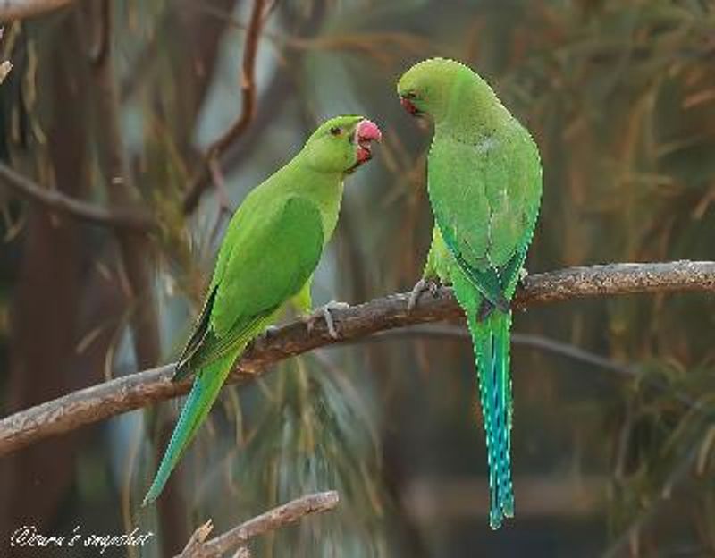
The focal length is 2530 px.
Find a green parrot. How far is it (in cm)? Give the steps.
Pixel: (479, 230)
Edges: (458, 62), (508, 516)
Span in pixels = √((508 - 458)² + (516 - 62)²) = 457 px
Physical span ≈ 36.0 cm
Depth = focal length × physical span / span in pixels = 2530 × 36.0 / 457 = 199.3 cm
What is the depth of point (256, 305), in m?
2.040
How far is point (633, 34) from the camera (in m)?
2.603
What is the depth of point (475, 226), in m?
1.975
